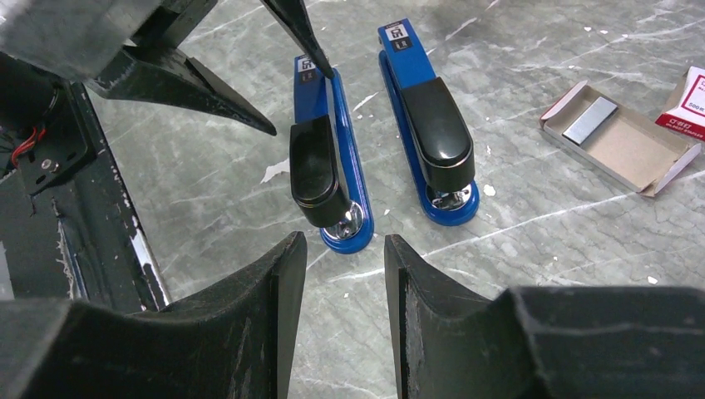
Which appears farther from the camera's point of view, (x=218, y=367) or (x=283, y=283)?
(x=283, y=283)

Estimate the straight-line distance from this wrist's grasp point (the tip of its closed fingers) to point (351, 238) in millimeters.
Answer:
88

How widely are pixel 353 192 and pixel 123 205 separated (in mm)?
208

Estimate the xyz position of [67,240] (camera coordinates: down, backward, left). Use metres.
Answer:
(0.036, -0.302, 0.247)

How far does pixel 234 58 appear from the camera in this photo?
0.339 meters

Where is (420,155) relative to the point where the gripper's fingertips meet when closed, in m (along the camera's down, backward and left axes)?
(-0.041, -0.041, -0.038)

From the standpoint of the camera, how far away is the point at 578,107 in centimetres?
23.4

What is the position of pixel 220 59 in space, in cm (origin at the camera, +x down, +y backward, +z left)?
(-13.3, -34.4, 13.3)

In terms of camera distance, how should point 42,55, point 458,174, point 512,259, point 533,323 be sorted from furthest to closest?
point 512,259 > point 458,174 > point 42,55 > point 533,323

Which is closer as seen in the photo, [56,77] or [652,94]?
[652,94]

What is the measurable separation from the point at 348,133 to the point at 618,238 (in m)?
0.183

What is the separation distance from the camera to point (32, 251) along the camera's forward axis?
306mm

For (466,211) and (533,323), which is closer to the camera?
(533,323)

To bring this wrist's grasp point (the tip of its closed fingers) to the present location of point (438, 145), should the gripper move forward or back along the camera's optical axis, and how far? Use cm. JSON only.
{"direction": "forward", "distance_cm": 3.4}

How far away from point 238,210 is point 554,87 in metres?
0.246

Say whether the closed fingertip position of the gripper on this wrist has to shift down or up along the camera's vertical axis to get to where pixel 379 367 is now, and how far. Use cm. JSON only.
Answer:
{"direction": "down", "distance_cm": 8.2}

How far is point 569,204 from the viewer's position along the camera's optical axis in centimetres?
21.9

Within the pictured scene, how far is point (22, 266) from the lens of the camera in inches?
11.90

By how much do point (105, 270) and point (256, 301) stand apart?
27.4cm

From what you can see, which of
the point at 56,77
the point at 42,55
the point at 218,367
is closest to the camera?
the point at 218,367

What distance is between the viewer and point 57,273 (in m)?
0.291

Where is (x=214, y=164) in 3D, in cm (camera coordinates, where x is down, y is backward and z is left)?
(-2.8, -29.9, 12.1)

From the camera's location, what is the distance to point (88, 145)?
33.3cm

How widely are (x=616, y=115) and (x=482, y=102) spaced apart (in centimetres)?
8.4

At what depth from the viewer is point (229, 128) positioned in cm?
30.9

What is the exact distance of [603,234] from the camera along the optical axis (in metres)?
0.208

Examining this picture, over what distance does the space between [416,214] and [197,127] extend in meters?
0.211
